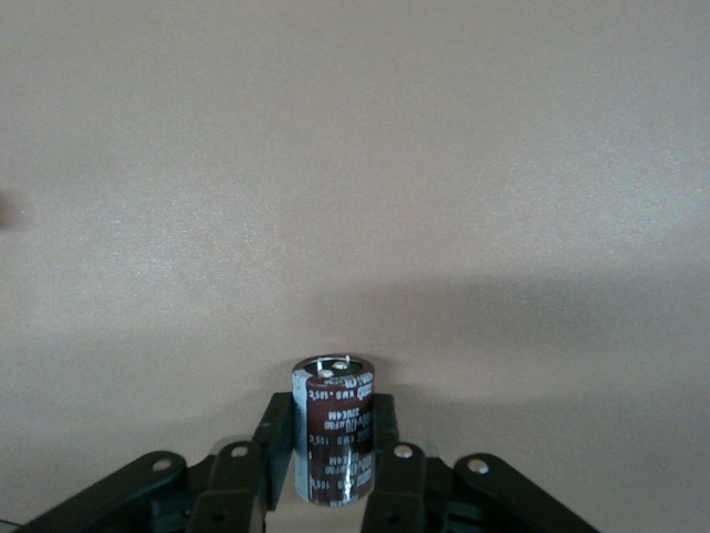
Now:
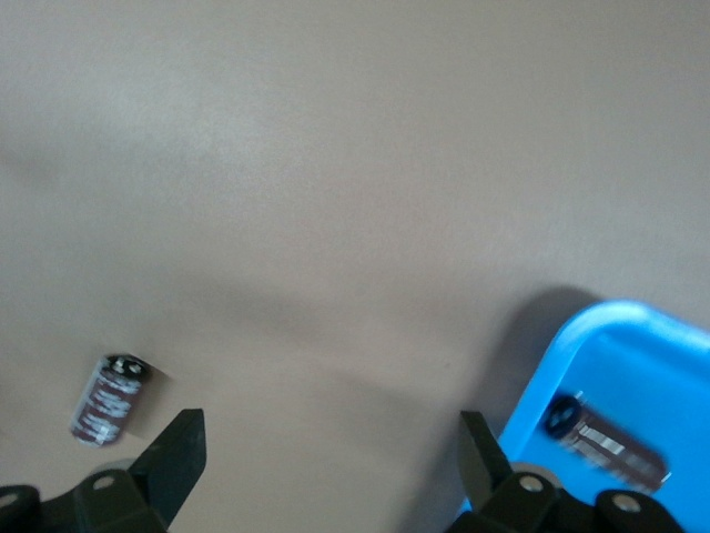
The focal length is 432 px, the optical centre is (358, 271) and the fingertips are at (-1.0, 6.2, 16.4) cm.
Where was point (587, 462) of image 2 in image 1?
out of view
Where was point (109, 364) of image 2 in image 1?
[311, 373]
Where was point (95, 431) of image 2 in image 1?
[344, 478]
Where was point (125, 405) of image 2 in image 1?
[368, 417]
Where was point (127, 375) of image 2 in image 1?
[347, 373]
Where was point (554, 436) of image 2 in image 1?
out of view
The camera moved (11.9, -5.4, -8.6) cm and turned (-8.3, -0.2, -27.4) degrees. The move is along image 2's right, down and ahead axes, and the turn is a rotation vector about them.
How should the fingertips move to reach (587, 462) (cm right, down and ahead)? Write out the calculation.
In image 1: out of view, so can't triangulate
Depth ≈ 26.8 cm
Right of the camera ≈ 14.4 cm
Down from the camera ≈ 12.0 cm
Offset = (right, down, depth) - fingertips = (14.4, 12.0, 26.8) - (-1.0, 6.2, 16.4) = (15.4, 5.8, 10.4) cm
Would the fingertips close on that exact spot? no
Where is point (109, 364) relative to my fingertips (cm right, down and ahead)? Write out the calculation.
In image 1: (311, 373)
Lens distortion: small
With the camera's turn undone = (311, 373) rotated by (8.3, 0.2, 27.4) degrees = (287, 279)
Shift in x = 287 - 109 = 178 px
Pixels from centre = 287 - 358 = -71 px
Depth = (focal length * move right - pixels from centre * move ahead) / shift = (432 * 11.9 - (-71) * (-8.6)) / 178 = (5140.8 - 610.6) / 178 = 4530.2 / 178 = 25.5 cm
Right of the camera ≈ -14.9 cm
Down from the camera ≈ 5.6 cm
Offset = (right, down, depth) - fingertips = (-14.9, 5.6, 25.5) - (-1.0, 6.2, 16.4) = (-13.9, -0.6, 9.1) cm
Would the fingertips close on that exact spot? no
